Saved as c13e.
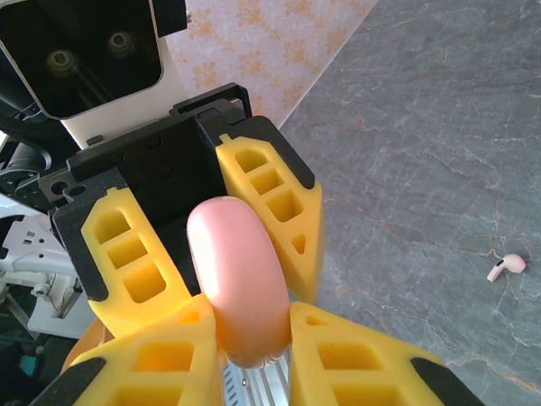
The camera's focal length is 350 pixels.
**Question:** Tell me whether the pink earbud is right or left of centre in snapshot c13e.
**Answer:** right

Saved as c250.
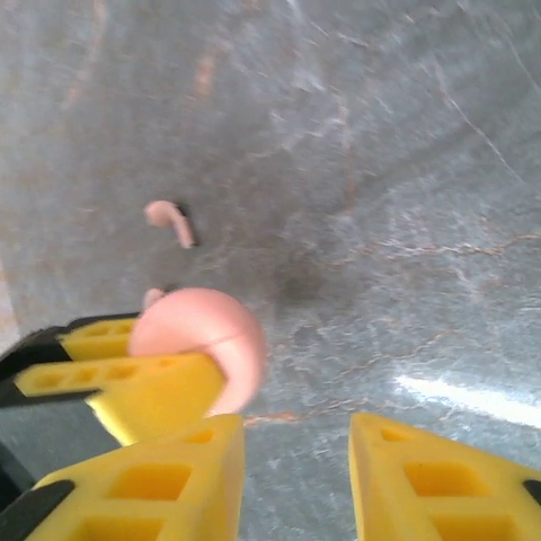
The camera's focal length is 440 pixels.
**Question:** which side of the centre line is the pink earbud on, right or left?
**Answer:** left

